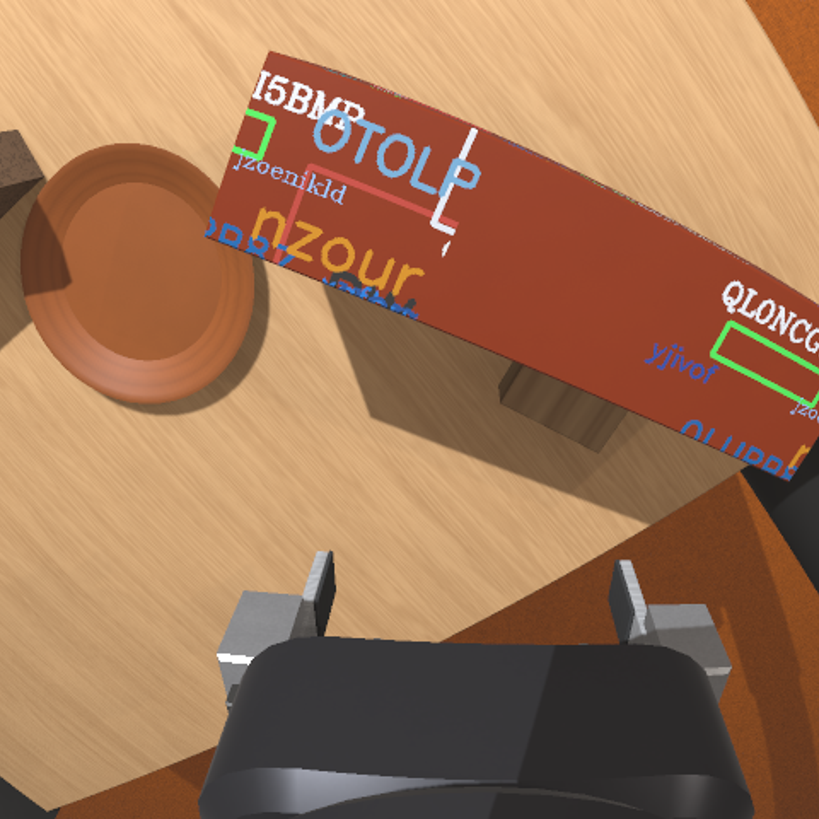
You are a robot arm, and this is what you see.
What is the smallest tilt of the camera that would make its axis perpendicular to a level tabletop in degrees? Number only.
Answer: 25
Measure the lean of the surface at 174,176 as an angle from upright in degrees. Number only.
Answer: 62
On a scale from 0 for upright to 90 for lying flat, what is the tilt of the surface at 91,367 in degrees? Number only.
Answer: 61
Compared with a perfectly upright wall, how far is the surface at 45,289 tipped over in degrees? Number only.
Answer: 62
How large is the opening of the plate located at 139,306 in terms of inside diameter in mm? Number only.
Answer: 129
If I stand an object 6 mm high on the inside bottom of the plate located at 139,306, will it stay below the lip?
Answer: Yes
